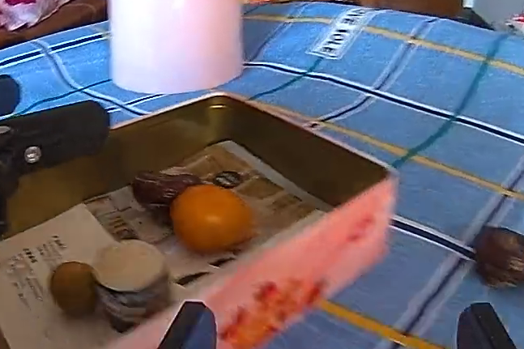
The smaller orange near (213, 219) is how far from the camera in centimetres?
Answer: About 24.0 cm
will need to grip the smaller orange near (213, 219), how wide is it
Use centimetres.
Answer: About 4.0 cm
